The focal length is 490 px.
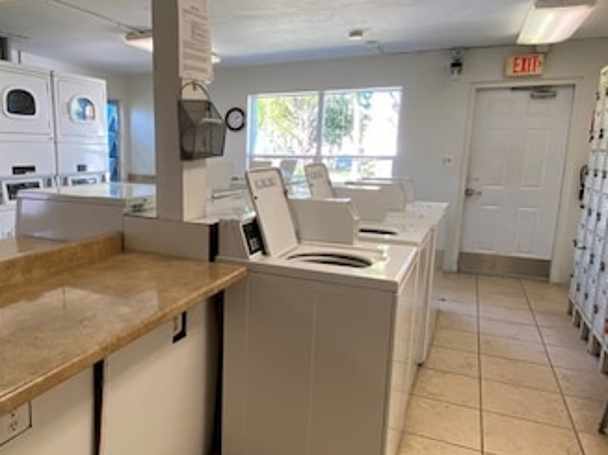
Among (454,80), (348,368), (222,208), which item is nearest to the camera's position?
(348,368)

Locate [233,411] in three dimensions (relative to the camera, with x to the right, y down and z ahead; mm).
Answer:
(-320, 794, 2062)

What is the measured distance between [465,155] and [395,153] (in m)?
0.73

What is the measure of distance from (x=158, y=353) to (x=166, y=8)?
1.35m

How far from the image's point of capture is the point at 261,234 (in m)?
2.06

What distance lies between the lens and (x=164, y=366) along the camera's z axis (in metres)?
1.73

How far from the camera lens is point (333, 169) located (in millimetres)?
6227

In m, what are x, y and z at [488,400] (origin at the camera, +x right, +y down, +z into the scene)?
(0.98, 0.97, 2.96)

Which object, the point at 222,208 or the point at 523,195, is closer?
the point at 222,208

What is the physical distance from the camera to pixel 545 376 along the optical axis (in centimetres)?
332

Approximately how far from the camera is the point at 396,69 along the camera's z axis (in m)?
5.79

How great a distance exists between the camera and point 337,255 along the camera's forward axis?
223 cm

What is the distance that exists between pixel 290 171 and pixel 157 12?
11.8 feet

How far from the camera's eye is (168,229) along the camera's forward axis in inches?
79.4

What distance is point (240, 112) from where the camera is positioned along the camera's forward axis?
6.32 metres

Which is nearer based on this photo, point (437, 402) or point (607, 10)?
point (437, 402)

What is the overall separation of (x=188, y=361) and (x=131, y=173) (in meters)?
5.75

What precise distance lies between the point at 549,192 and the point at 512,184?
1.15 feet

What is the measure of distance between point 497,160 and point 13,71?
4.91 m

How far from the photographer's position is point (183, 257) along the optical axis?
2.00 m

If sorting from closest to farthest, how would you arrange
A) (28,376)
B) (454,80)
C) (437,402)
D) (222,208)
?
(28,376) → (222,208) → (437,402) → (454,80)

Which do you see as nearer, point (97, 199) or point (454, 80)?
point (97, 199)

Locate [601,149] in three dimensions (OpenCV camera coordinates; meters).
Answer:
(2.11, -0.57, 4.08)
